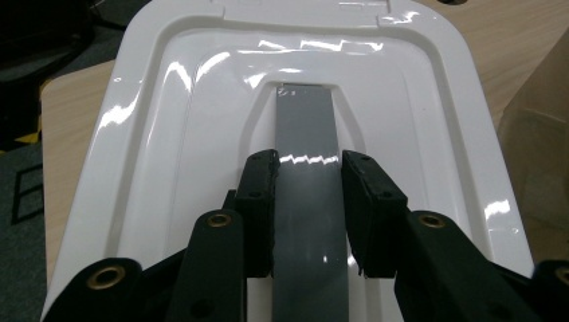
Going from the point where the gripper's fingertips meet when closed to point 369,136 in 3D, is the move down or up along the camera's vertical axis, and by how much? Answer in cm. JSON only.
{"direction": "up", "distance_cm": 1.8}

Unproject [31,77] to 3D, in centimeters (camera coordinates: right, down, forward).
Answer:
(-109.2, -36.3, 124.7)

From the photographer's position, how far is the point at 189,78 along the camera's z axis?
0.445ft

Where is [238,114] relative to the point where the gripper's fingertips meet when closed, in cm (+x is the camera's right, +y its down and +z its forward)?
(-3.0, -2.8, 1.5)

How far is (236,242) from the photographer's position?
63mm

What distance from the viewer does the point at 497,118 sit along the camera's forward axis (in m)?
0.302

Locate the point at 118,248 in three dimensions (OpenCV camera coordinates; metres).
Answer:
(-0.054, 0.028, 0.094)

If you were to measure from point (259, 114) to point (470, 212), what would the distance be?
0.091m

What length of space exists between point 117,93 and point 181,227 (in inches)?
2.38

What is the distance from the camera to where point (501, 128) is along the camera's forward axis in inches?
11.38

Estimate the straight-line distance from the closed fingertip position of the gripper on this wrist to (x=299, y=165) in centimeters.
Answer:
1.3

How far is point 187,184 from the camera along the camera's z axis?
110 millimetres

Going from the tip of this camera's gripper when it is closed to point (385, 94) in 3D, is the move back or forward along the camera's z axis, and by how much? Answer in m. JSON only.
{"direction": "forward", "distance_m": 0.027}

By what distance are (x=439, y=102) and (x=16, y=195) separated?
1.305m

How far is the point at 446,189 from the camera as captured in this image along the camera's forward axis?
0.377ft

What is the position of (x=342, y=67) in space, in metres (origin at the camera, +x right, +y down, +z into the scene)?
(0.029, -0.047, 0.146)

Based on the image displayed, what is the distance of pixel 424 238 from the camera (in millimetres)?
65

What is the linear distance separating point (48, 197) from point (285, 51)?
0.270 metres

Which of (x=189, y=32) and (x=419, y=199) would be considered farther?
(x=189, y=32)

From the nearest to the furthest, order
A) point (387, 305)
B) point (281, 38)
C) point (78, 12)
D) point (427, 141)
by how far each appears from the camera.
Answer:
point (387, 305), point (427, 141), point (281, 38), point (78, 12)

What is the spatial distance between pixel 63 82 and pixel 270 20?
33.0 centimetres

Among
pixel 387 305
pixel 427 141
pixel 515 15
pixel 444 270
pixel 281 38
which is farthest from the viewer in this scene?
pixel 515 15

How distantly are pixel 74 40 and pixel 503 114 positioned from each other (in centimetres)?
166.8

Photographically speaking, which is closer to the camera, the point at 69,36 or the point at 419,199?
the point at 419,199

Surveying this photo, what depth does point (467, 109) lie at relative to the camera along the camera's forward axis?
0.129 m

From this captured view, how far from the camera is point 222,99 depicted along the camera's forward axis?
0.434 ft

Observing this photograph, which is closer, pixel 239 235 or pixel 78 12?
pixel 239 235
